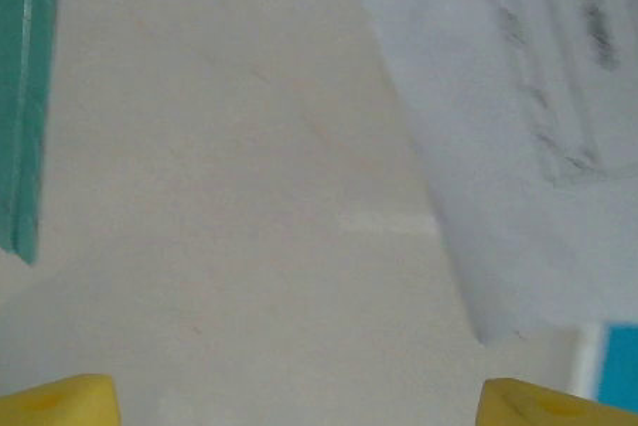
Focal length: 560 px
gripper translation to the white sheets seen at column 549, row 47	Right 5.5 centimeters, up 4.8 centimeters, forward 5.5 centimeters
